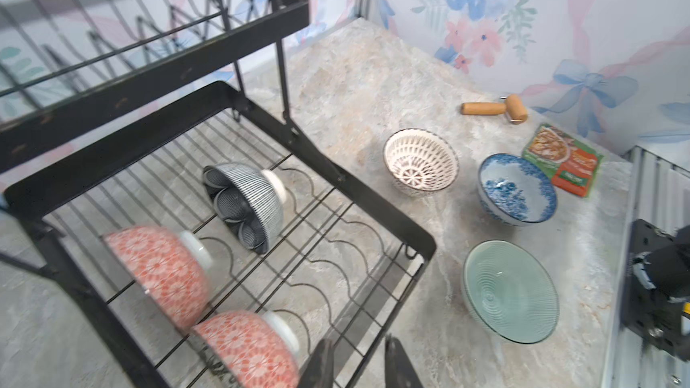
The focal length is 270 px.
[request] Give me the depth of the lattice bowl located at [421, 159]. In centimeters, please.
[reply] 45.2 centimetres
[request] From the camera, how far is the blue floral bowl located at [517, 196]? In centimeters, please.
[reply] 44.3 centimetres
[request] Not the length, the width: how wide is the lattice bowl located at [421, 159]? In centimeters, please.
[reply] 10.0 centimetres
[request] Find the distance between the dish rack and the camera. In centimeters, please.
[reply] 35.1 centimetres
